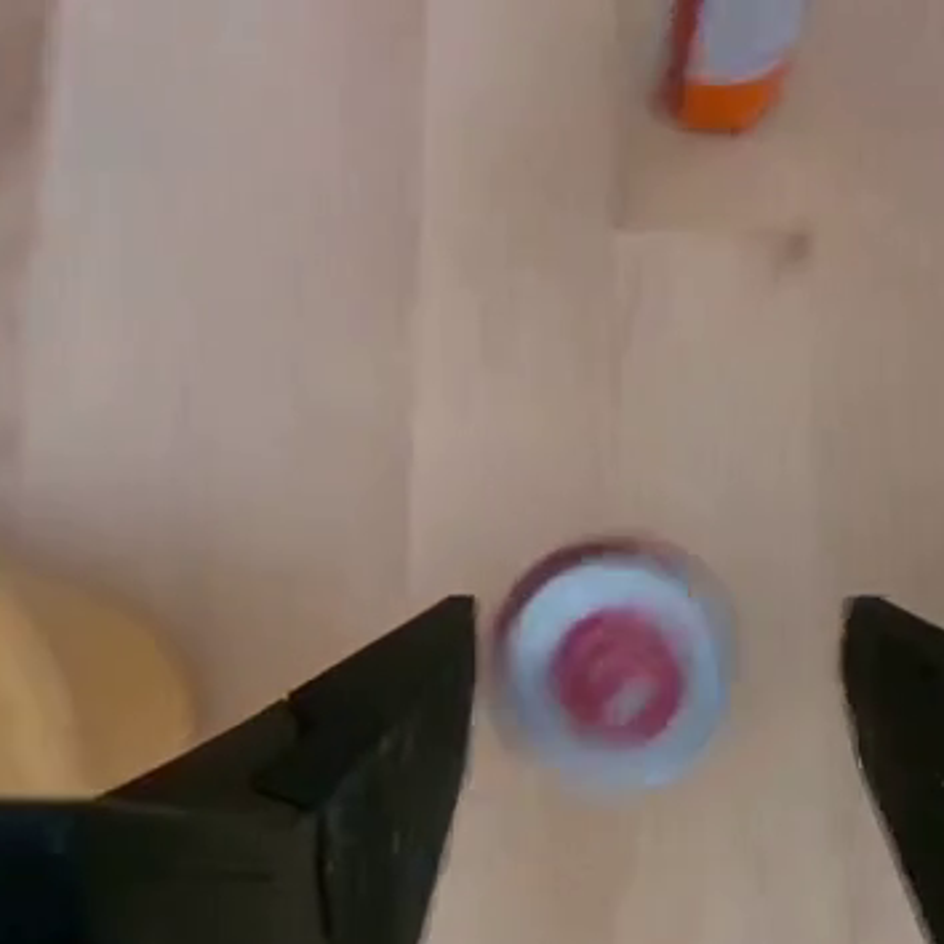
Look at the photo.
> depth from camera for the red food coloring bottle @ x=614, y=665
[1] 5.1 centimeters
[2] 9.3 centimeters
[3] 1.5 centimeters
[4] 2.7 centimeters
2
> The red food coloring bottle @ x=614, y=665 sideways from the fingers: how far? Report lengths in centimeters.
Left 0.5 centimeters
